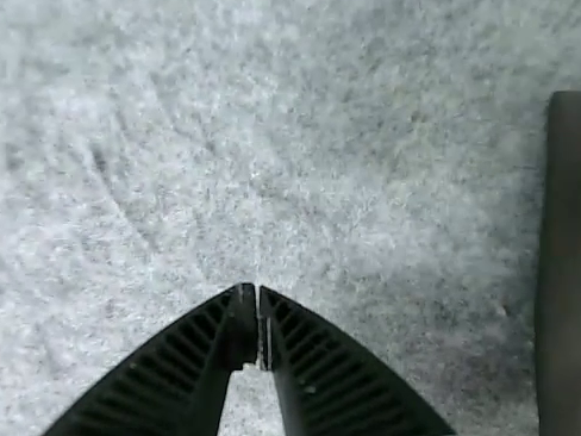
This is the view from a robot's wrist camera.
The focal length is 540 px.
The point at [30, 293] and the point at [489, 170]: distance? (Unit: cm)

Around 14.7 cm

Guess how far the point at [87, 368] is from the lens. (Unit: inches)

Around 7.4 in

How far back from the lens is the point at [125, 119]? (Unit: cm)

Around 14.9 cm

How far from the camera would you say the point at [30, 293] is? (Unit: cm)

Around 17.4 cm

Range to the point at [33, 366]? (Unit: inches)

Around 7.4 in

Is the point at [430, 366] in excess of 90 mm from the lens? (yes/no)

Yes

